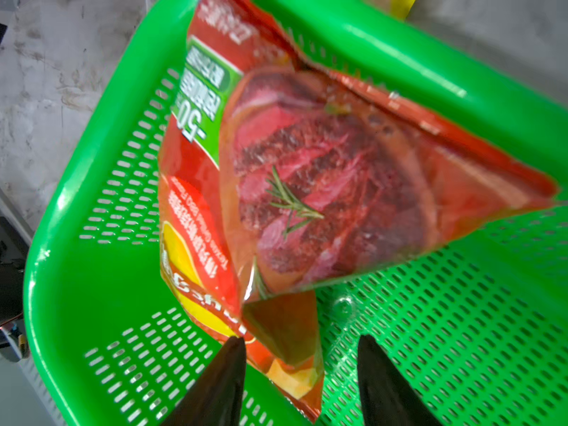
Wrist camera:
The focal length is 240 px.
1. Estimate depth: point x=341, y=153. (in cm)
approximately 8.8 cm
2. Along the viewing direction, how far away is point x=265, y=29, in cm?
approximately 10.5 cm
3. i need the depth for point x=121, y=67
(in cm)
approximately 14.5 cm
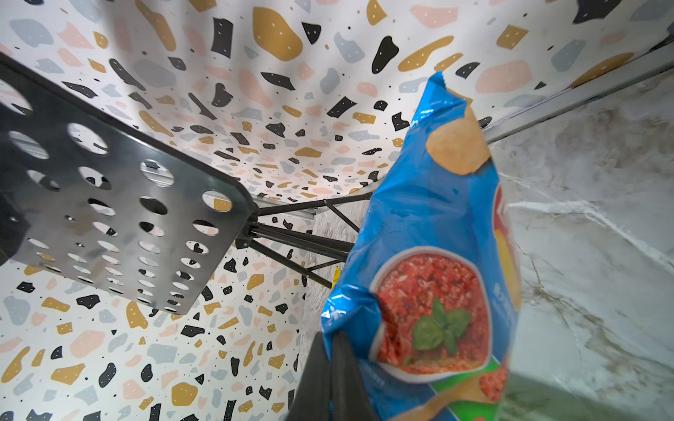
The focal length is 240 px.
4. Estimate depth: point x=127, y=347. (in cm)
approximately 61.6 cm
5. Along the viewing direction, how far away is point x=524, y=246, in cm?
approximately 29.6 cm
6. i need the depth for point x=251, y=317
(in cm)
approximately 76.7 cm
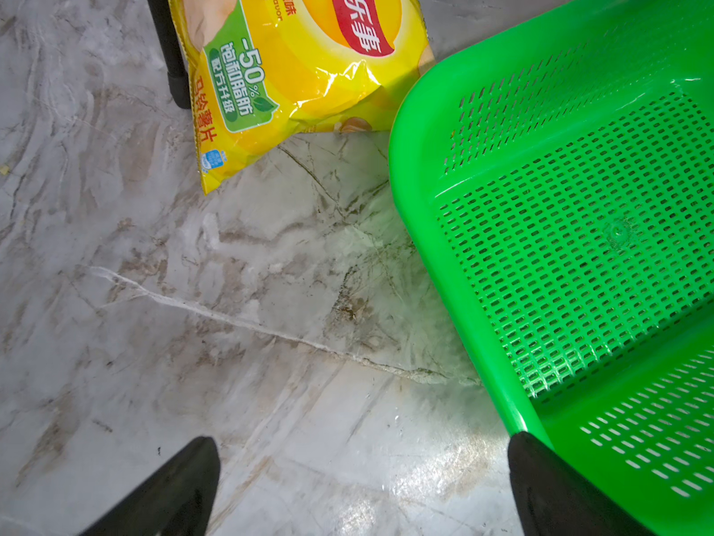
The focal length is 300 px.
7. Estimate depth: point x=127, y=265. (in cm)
approximately 24.3 cm
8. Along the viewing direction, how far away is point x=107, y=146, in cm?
approximately 26.1 cm
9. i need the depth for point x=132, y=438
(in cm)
approximately 21.9 cm
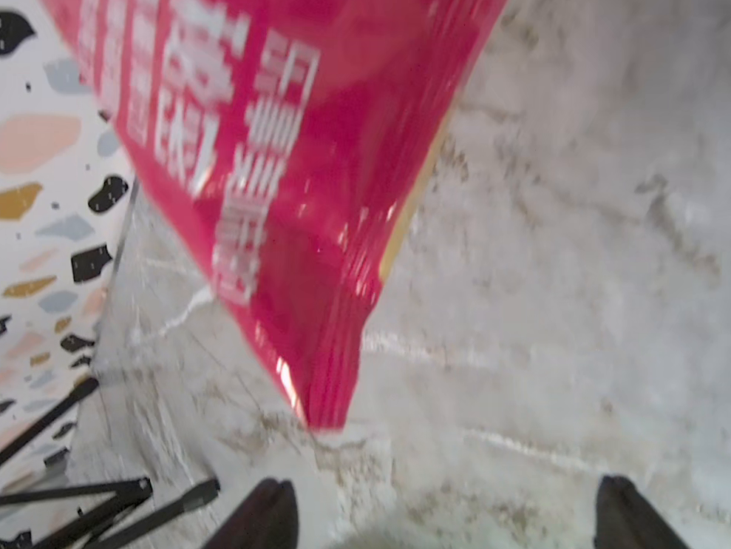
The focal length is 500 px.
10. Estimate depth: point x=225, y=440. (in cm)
approximately 42.7 cm
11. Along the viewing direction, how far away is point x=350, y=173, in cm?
approximately 11.4 cm
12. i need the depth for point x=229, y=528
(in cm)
approximately 8.7 cm
